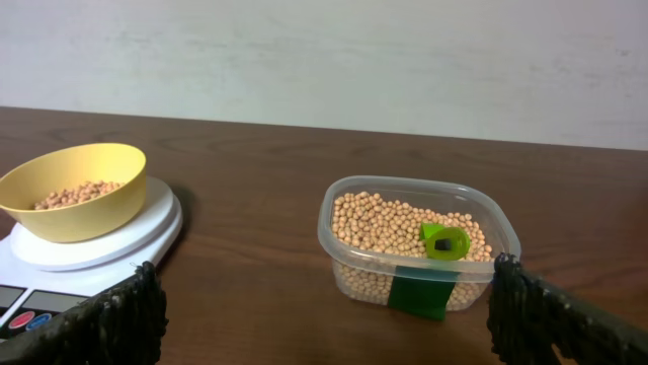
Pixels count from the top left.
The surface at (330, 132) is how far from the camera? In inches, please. The surface at (330, 132) sits about 23.5 in away.
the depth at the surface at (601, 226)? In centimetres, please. Roughly 38.1 cm.
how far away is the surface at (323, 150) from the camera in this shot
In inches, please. Maybe 21.1 in.
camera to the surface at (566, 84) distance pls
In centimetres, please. Maybe 52.1 cm.
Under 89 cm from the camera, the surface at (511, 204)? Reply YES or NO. YES
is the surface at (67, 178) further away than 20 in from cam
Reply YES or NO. NO
